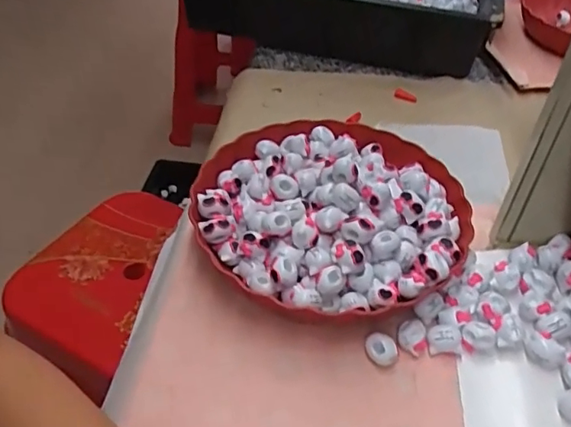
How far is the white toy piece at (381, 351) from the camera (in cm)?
41.3
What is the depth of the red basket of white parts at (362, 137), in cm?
49.5
